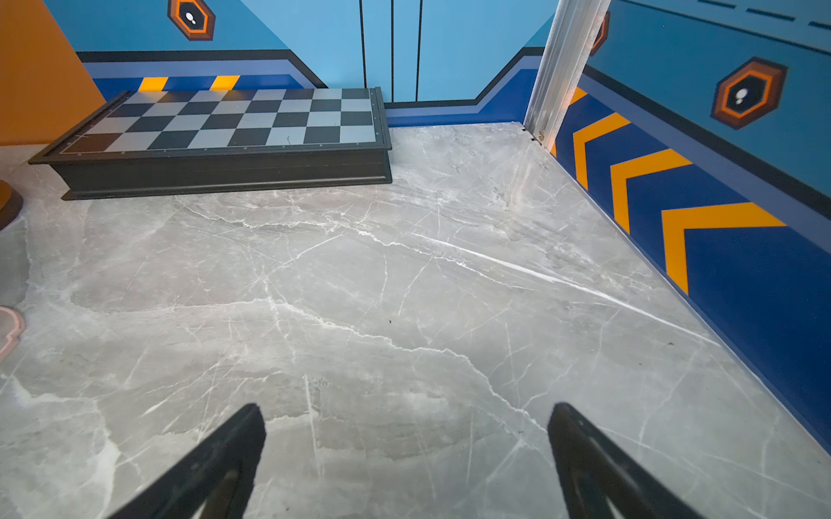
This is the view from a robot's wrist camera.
<question>Estimate depth: the checkered board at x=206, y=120.
A. 199mm B. 314mm</question>
<answer>B</answer>
<question>To line the hand up with the checkered board, how far left or right, and how far up or down?
A. right 219mm, down 68mm B. left 219mm, down 68mm C. left 219mm, up 68mm D. right 219mm, up 68mm</question>
<answer>C</answer>
